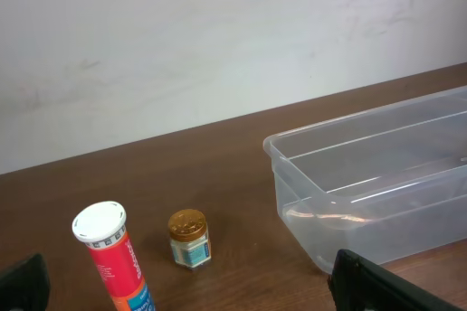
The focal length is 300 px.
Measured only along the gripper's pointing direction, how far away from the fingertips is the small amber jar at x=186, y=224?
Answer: about 16.4 centimetres
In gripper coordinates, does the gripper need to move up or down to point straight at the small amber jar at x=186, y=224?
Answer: down
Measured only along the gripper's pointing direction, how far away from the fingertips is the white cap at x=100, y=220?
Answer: about 7.3 centimetres
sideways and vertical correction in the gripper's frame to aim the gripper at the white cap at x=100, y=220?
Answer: 5.5 centimetres to the left, then 3.7 centimetres down
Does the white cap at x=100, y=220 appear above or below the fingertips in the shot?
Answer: above
